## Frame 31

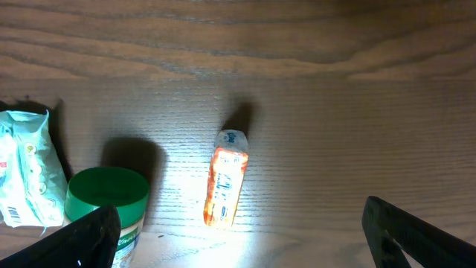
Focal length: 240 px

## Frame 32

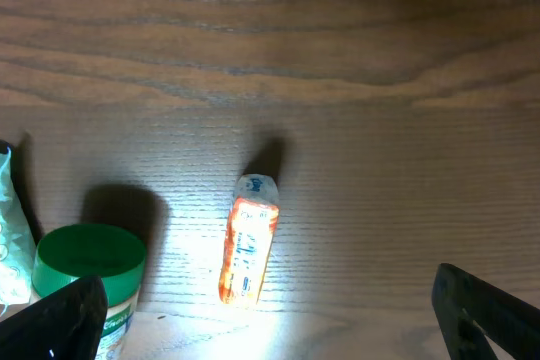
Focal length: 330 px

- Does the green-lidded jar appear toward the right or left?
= left
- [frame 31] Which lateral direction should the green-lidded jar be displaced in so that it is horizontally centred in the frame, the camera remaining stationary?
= right
